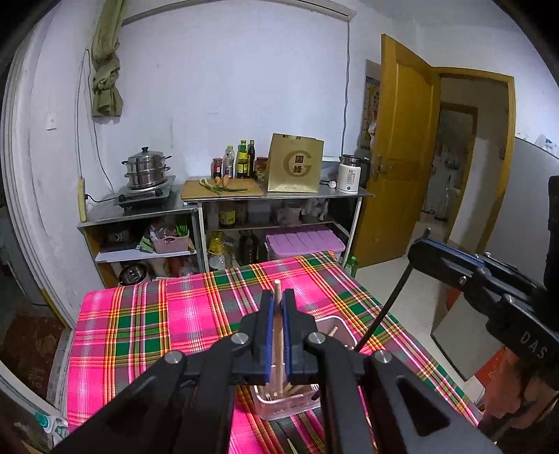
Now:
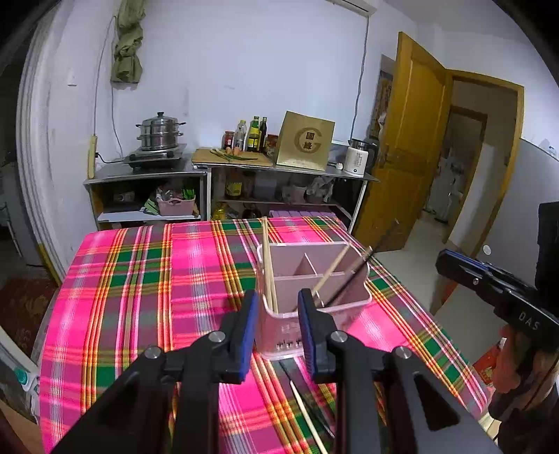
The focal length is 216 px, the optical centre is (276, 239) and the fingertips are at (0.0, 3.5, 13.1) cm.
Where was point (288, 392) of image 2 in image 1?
[285, 446]
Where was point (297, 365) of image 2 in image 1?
[293, 423]
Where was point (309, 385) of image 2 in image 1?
[304, 438]
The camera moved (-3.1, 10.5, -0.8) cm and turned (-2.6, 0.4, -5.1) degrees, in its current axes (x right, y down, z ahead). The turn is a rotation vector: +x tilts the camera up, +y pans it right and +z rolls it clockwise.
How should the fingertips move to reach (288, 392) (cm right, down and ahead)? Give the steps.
Same point in image 1: (285, 446)
Lens distortion: too large to triangulate
Depth ≈ 23.9 cm
Right of the camera ≈ 1.6 cm
Down from the camera ≈ 20.7 cm
Offset = (right, down, depth) - fingertips = (1.6, 20.7, 23.9) - (0.0, 3.5, 13.1) = (1.6, 17.2, 10.8) cm
Between the fingers? no
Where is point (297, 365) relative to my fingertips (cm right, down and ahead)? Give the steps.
Same point in image 1: (293, 423)
Lens distortion: too large to triangulate
Depth ≈ 27.7 cm
Right of the camera ≈ 3.1 cm
Down from the camera ≈ 18.5 cm
Offset = (right, down, depth) - fingertips = (3.1, 18.5, 27.7) - (0.0, 3.5, 13.1) = (3.1, 15.0, 14.6) cm
Between the fingers? no
